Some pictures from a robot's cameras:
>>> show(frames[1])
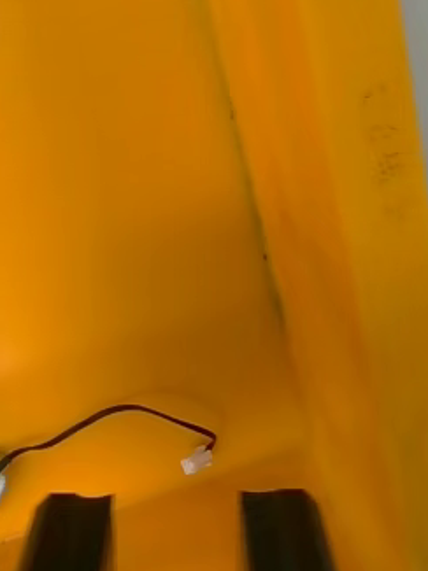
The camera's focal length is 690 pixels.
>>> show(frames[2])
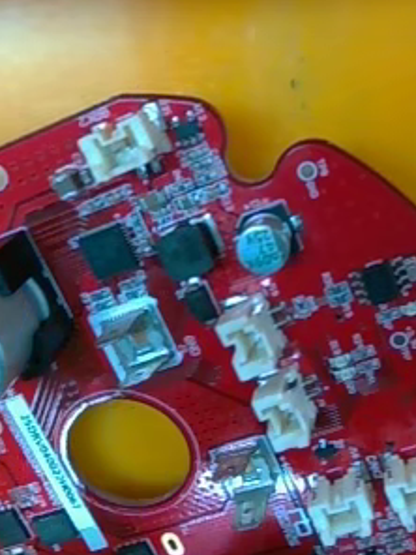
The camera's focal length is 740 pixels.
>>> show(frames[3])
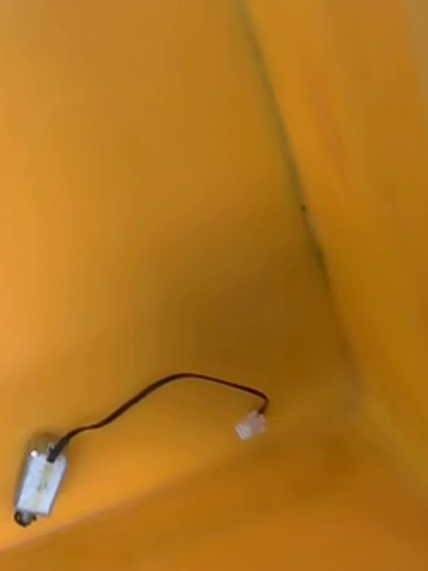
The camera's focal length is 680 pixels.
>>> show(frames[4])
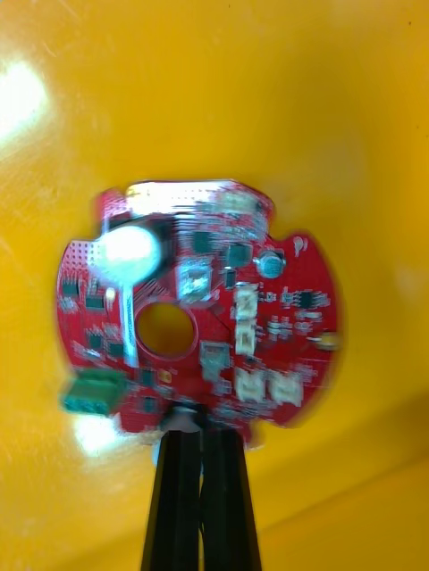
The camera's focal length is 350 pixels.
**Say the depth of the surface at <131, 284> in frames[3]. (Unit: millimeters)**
about 179 mm

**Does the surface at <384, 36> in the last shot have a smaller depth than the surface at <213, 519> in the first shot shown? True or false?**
true

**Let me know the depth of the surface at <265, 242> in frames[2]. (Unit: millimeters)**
about 89 mm

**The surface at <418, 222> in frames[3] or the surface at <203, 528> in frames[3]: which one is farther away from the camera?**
the surface at <203, 528> in frames[3]

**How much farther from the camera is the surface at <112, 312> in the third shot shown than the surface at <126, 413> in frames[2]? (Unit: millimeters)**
71 mm

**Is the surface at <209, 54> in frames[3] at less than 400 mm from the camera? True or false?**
true

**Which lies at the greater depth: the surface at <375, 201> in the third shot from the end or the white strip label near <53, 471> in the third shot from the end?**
the white strip label near <53, 471> in the third shot from the end

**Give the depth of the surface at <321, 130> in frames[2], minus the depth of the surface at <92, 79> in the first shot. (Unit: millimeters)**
-59 mm

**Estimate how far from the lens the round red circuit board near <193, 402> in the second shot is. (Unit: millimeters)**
about 102 mm

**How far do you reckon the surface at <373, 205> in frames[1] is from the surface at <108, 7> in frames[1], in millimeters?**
about 83 mm

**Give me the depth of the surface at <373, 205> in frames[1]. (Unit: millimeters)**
about 113 mm

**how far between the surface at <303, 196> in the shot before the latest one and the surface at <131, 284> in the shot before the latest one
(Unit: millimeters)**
about 50 mm

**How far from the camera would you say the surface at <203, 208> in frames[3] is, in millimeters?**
about 176 mm

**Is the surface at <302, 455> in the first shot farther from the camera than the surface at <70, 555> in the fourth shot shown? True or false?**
true

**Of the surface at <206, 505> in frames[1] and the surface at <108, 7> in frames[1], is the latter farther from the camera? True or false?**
false

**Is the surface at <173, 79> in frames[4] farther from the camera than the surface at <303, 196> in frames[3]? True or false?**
false

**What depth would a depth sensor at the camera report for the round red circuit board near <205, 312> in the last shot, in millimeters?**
about 105 mm

